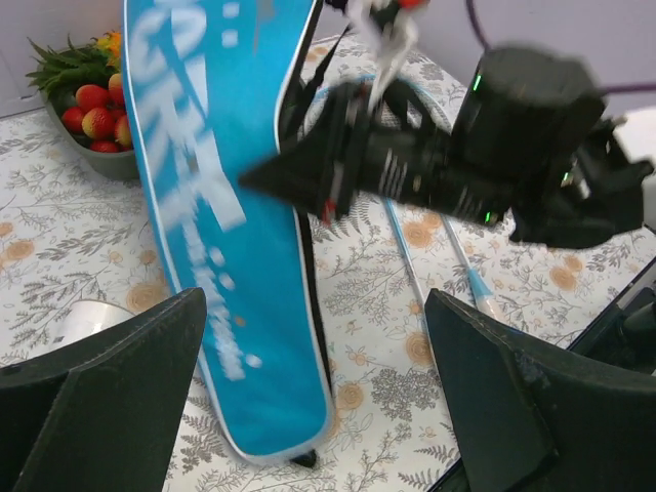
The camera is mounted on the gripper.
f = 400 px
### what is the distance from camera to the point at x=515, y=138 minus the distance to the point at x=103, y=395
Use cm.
14.7 centimetres

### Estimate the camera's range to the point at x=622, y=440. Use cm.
5.5 centimetres

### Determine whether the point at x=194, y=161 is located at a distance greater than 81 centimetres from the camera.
No

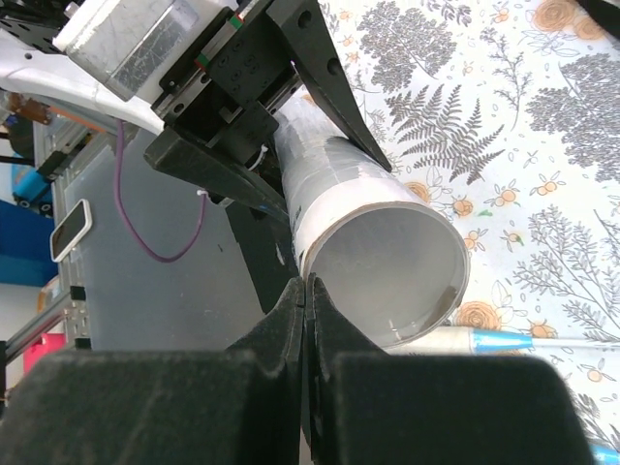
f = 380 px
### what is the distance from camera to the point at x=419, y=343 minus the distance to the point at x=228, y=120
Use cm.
14.7 centimetres

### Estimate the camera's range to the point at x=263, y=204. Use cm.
23.3 centimetres

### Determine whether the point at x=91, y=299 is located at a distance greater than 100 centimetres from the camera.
No

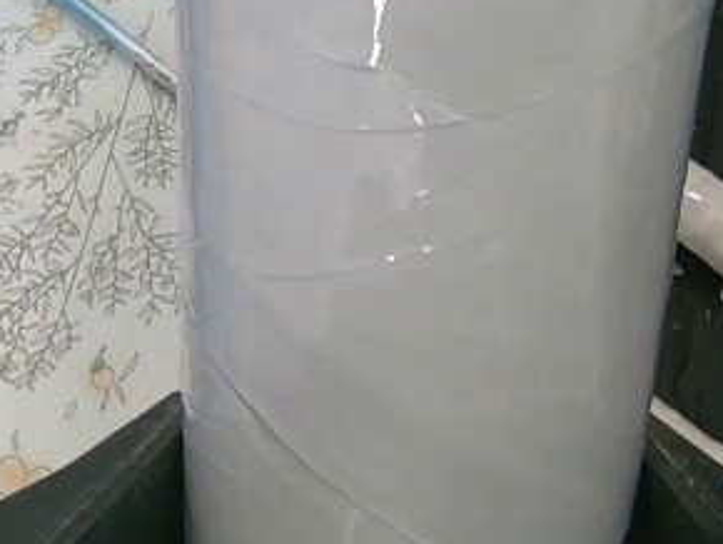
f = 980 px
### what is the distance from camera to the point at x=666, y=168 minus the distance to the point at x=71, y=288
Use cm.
-25.0 centimetres

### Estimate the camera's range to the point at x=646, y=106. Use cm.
9.1 centimetres

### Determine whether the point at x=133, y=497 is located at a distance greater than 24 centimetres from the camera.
No

